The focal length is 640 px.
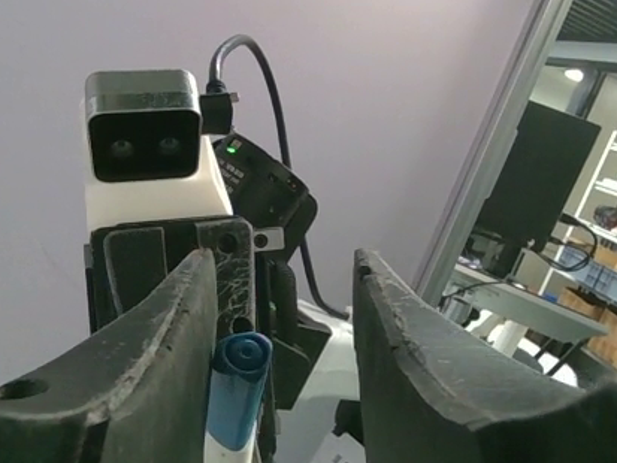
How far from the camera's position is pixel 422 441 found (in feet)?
0.237

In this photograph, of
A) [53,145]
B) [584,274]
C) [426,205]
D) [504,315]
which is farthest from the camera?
[584,274]

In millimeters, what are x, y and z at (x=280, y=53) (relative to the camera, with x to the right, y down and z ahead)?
(-32, -202, 715)

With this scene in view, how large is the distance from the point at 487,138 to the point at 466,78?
0.263 ft

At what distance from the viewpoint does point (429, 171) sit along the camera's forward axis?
0.817 meters

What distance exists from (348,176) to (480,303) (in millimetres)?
409

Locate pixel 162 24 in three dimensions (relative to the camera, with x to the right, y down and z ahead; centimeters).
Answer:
(-15.7, -22.2, 66.9)

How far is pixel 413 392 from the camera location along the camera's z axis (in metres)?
0.077

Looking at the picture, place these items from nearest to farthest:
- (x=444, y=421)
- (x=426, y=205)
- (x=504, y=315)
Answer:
(x=444, y=421)
(x=426, y=205)
(x=504, y=315)

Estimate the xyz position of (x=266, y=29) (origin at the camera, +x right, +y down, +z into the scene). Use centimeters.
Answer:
(-4.7, -22.6, 70.2)

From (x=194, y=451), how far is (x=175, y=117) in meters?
0.151

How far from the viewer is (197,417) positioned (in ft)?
0.376

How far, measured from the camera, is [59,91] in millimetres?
662

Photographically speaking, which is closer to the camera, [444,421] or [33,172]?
[444,421]

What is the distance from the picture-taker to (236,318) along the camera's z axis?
0.237m

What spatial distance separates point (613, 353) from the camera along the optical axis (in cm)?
417.7

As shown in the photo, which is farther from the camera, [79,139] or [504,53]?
[504,53]

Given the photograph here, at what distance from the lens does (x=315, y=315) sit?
438mm

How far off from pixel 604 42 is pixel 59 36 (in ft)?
16.555

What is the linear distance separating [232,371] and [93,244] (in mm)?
123

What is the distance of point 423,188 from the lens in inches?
32.36

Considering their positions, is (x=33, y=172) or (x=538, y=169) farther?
(x=538, y=169)

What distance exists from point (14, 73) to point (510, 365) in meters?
0.675
